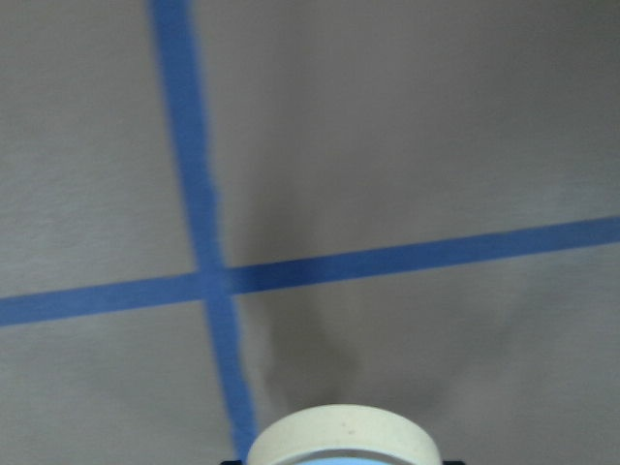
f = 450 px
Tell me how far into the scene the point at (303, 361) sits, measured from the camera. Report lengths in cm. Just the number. 17.0
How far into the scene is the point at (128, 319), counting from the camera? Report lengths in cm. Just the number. 15.4
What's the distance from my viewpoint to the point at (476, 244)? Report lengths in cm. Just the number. 15.5
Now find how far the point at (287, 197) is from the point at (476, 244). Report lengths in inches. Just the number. 2.7
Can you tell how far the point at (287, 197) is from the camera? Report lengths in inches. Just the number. 5.5
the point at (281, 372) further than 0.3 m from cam nope
